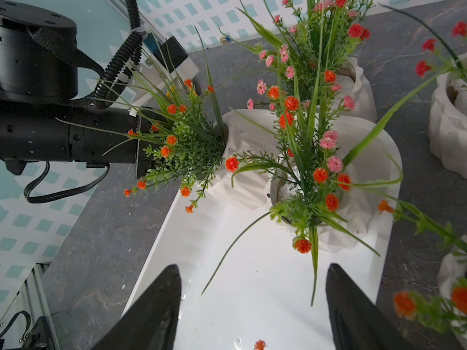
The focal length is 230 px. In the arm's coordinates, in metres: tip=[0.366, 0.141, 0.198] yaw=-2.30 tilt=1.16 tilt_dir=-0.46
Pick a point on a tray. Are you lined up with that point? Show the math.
Tray: pixel (253, 305)
Spot straight below the gripper: (351, 311)
Error right in the picture ≈ -0.110 m
Error up in the picture ≈ 0.008 m
Picture right, in the arm's axes = (cos(yaw), sin(yaw)) = (cos(-2.30), sin(-2.30)) = (-0.666, -0.746)
Picture up, in the arm's axes = (-sin(yaw), cos(yaw)) = (0.746, -0.666)
Move = error right × picture right + error up × picture up = -0.110 × (-0.666, -0.746) + 0.008 × (0.746, -0.666) = (0.079, 0.077) m
New position = tip + move = (0.366, 0.141) + (0.079, 0.077) = (0.445, 0.218) m
Length of the move = √(0.079² + 0.077²) = 0.110 m
Lined up (within 0.02 m)? 0.110 ≥ 0.02, so no
